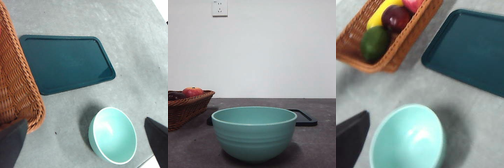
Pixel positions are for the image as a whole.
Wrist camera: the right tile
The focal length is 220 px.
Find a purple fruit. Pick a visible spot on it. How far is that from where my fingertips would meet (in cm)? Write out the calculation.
Where the fingertips would meet: pixel (452, 117), depth ≈ 12.3 cm
Purple fruit: pixel (396, 17), depth ≈ 49.0 cm
Ahead = object depth − fingertip depth = 49.0 − 12.3 = 36.7 cm
Right of the fingertips ≈ -12.3 cm
Down from the fingertips ≈ -13.2 cm
Total distance = √(ahead² + right² + down²) = √(36.7² + (-12.3)² + (-13.2)²) = 40.9 cm
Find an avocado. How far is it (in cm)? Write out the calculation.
Pixel: (374, 43)
Edge pixels: (362, 55), (386, 31)
Apparent size = √((386 − 362)² + (55 − 31)²) = 34 px
Actual size ≈ 7.7 cm
Distance from the camera = focal length × actual size ÷ apparent size = 220 × 7.7 ÷ 34 = 49.8 cm
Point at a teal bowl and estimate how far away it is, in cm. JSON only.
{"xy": [408, 142], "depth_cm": 38.0}
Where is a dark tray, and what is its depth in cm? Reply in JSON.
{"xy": [501, 54], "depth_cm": 40.5}
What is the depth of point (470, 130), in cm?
35.6
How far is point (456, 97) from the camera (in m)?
0.398
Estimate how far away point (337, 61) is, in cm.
58.7
